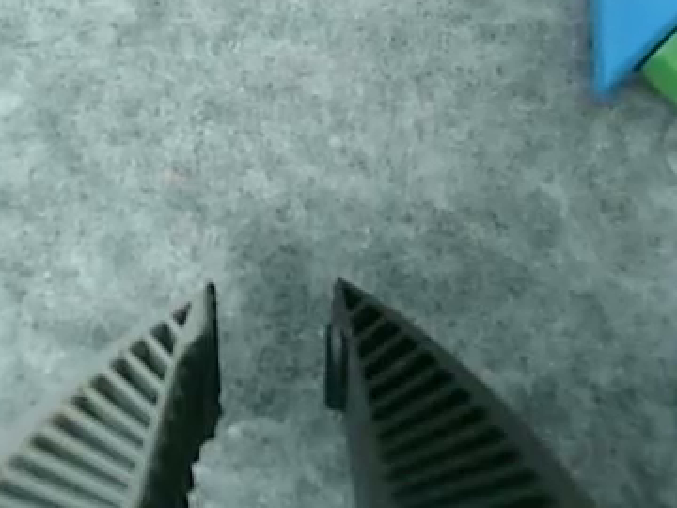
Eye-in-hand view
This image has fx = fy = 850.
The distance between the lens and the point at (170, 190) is 0.157 meters.
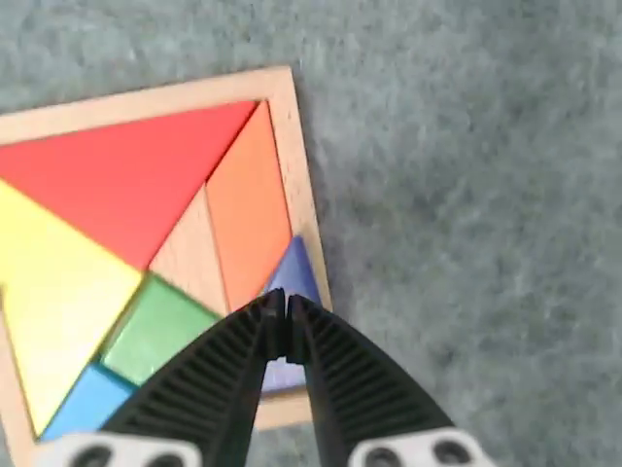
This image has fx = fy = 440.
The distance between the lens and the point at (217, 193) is 0.148 meters.
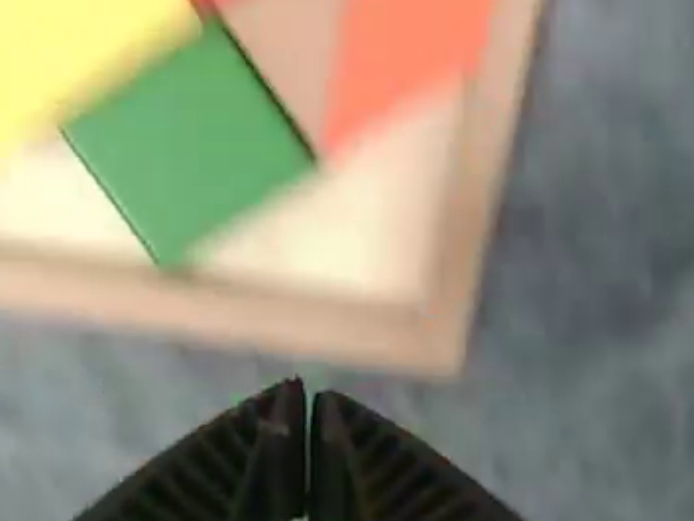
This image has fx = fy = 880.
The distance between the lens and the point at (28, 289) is 0.167 meters.
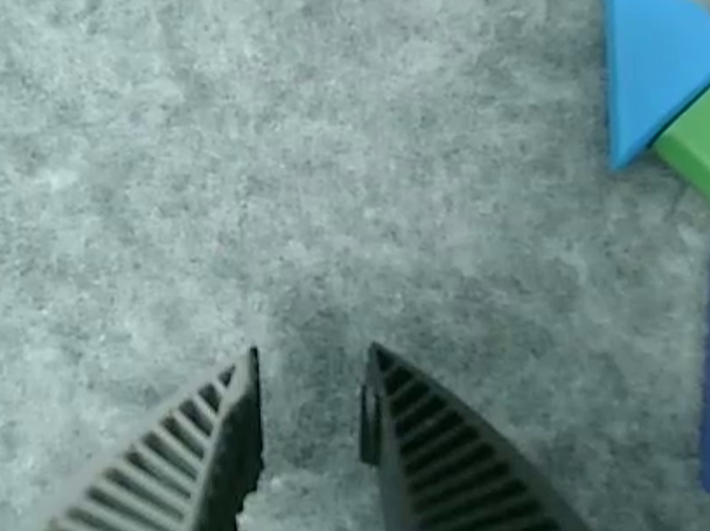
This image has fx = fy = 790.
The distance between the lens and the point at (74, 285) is 0.159 meters.
